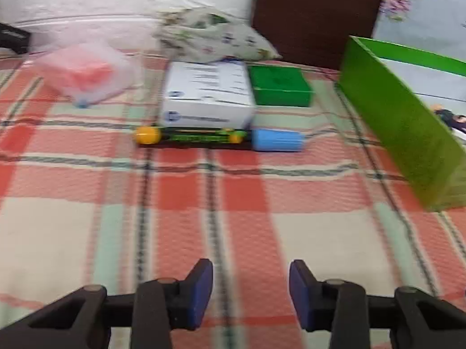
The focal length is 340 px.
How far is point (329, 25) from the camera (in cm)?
39.0
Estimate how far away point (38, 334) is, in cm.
6.2
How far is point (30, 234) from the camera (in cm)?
17.9
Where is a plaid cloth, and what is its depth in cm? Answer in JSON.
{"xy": [57, 223], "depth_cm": 18.9}
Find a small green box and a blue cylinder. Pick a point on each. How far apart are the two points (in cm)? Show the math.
Small green box: at (280, 86), depth ≈ 32.3 cm
Blue cylinder: at (277, 140), depth ≈ 26.4 cm
Offset in the image plane ≈ 6.5 cm
Depth offset = 32.3 - 26.4 = 5.9 cm
Straight-line distance = √(offset in the image plane² + depth offset²) = √(6.5² + 5.9²) = 8.8 cm
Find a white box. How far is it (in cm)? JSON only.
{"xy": [207, 98], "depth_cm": 25.9}
